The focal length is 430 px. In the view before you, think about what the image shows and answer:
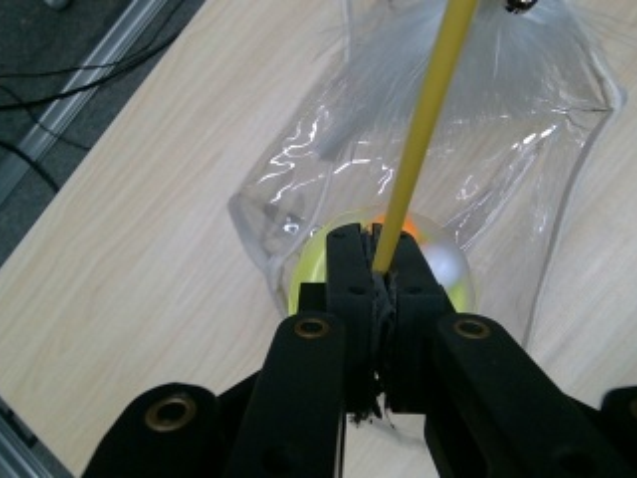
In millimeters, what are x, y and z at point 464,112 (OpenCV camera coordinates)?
(133, -114, 386)

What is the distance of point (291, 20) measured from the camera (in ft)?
1.38

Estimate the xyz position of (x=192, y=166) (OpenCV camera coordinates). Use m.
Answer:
(-0.125, -0.072, 0.428)

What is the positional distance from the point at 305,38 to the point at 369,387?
0.40 metres

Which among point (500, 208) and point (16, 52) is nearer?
point (500, 208)

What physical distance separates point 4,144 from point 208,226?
3.663 feet

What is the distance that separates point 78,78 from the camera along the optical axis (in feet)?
3.85

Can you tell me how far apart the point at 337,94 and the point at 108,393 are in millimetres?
370

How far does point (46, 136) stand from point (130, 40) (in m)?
0.35

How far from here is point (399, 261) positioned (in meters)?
0.11

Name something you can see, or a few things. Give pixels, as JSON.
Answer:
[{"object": "yellow wand", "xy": [424, 128]}]

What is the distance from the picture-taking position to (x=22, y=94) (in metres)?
1.20

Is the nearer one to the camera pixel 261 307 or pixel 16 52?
pixel 261 307

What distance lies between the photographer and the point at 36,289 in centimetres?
45.0

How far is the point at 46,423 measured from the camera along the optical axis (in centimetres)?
44.1

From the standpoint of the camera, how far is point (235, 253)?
0.42 meters

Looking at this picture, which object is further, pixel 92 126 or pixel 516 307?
pixel 92 126

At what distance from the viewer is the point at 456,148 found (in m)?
0.39
